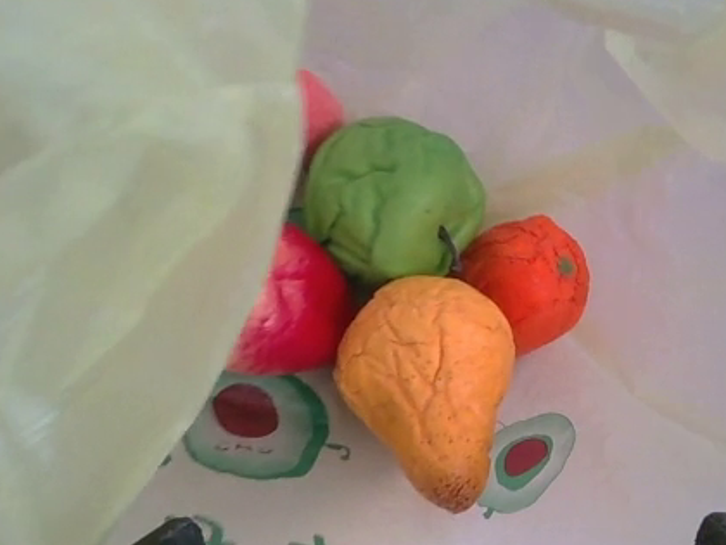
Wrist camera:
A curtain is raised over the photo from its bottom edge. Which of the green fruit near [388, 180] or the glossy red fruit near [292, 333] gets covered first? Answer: The glossy red fruit
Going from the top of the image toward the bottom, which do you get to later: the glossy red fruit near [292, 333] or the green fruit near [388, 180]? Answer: The glossy red fruit
